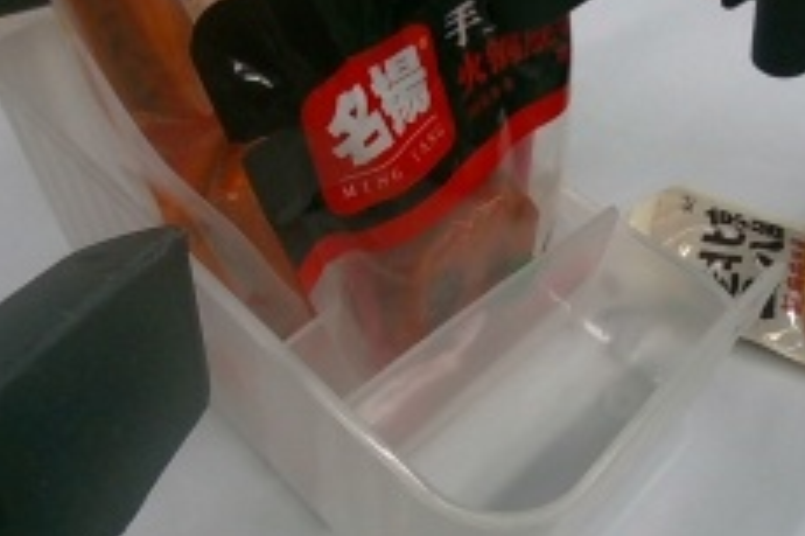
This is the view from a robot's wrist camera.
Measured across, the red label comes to 3.5 centimeters.
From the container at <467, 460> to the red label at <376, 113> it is 13.2 centimeters.
